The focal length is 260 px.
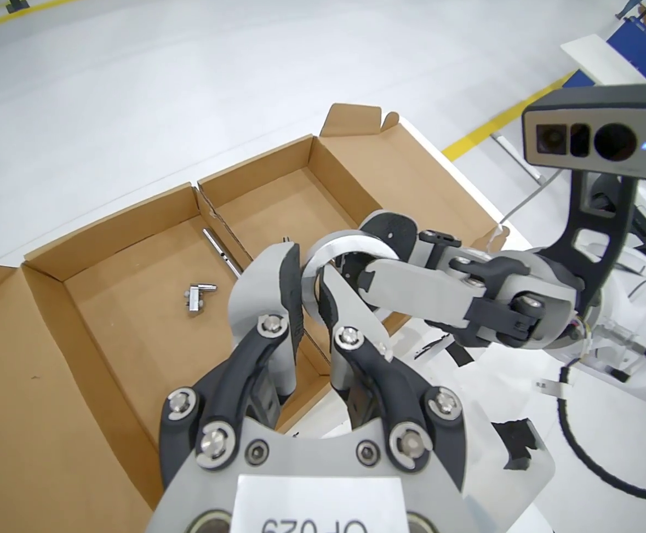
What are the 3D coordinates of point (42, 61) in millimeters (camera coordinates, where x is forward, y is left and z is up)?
(1208, 1515, 1115)

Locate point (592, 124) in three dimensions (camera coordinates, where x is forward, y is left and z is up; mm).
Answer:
(116, -126, 67)

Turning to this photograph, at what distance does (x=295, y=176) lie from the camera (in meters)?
0.47

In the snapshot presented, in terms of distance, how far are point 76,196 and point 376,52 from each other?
6.955 feet

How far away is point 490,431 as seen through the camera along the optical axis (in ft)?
1.23

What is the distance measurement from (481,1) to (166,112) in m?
3.84

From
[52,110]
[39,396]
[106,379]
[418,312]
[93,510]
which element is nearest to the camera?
[418,312]

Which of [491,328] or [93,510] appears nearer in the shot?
[491,328]

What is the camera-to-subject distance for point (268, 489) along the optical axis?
1.95 inches

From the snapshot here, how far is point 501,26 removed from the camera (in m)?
2.67

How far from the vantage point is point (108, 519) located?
199 millimetres

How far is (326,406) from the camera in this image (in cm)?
33.2

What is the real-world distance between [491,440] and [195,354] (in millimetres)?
435

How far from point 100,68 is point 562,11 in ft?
18.71

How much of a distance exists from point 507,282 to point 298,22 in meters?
2.49

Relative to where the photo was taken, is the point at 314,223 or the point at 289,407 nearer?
the point at 289,407

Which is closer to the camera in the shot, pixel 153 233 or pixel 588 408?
pixel 153 233

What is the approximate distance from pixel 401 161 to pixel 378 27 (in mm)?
2316

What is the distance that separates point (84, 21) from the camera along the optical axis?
4.541 ft

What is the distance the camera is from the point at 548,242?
158.4 centimetres

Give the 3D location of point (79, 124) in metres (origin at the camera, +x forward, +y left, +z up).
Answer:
(1.130, 1.148, 0.673)

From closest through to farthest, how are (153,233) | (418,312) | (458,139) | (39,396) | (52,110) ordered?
(418,312)
(39,396)
(153,233)
(52,110)
(458,139)

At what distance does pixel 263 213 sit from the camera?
0.43 meters
